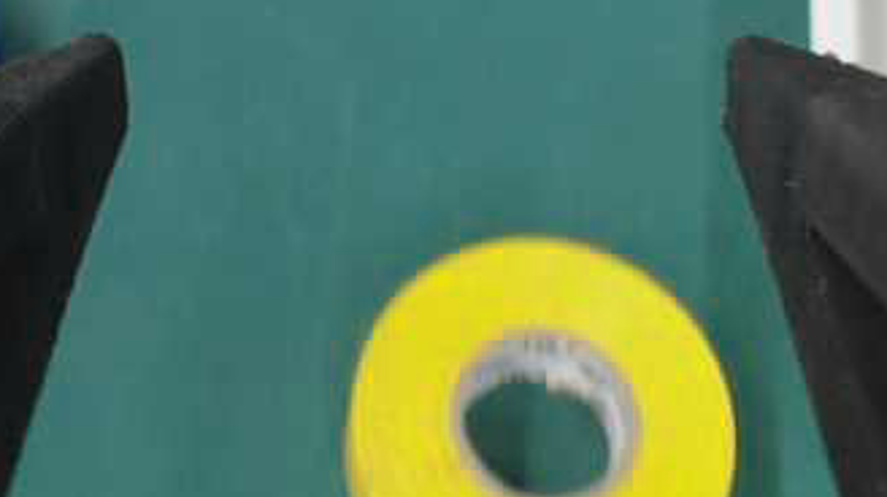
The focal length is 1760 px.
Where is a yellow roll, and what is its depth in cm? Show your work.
Position in the image: (544, 417)
Opposite edges: (350, 414), (731, 414)
Size in the image = 731 - 350 = 381 px
True size ~ 7.2 cm
Depth = focal length * true size / size in the image = 1760 * 7.2 / 381 = 33.3 cm
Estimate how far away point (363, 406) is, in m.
0.324
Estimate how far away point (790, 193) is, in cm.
13.6
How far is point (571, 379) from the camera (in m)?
0.344
